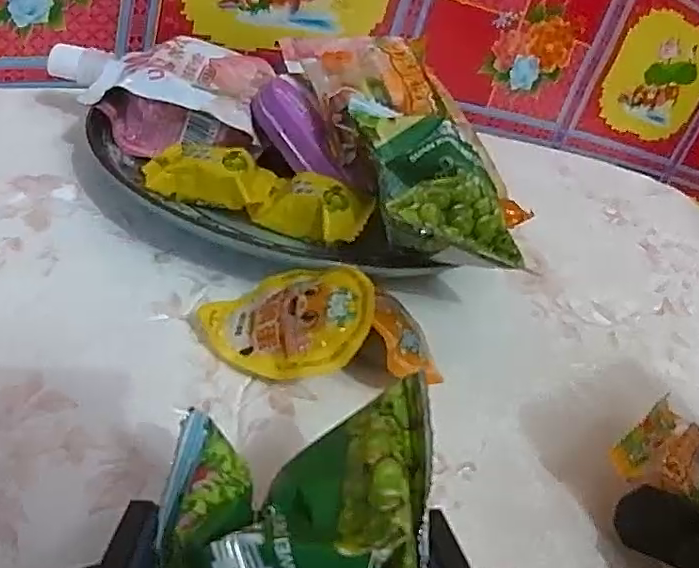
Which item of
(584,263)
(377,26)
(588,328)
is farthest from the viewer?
(377,26)

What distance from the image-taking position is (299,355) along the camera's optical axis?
0.514 ft

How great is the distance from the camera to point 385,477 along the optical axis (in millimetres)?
103

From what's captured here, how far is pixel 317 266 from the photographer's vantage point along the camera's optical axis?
18.0cm

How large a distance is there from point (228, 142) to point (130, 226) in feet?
0.161

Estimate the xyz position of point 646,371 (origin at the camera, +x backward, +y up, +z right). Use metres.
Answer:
(-0.229, -0.032, 0.123)

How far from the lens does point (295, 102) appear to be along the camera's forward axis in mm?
221

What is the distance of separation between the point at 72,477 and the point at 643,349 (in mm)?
224

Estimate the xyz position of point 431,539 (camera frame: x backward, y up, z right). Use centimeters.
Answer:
(-10.2, -4.5, 1.5)

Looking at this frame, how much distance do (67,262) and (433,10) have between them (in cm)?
25.4

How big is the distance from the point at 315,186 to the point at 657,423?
0.135m

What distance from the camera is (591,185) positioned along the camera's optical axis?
1.211 feet

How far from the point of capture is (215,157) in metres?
0.204

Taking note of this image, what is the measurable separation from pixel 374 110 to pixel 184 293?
0.088 meters

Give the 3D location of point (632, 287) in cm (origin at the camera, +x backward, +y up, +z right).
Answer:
(-28.1, 0.2, 14.1)

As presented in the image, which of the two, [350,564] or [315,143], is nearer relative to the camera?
[350,564]

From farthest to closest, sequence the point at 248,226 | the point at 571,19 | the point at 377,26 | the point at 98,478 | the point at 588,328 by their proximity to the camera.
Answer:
the point at 571,19 > the point at 377,26 > the point at 588,328 > the point at 248,226 > the point at 98,478

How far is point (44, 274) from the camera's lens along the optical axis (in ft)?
0.555

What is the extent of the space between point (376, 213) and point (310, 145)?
34 millimetres

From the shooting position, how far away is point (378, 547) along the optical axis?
0.095 metres

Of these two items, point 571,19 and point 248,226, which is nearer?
point 248,226

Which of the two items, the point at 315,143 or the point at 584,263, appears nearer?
the point at 315,143

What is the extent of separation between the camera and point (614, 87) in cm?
40.6
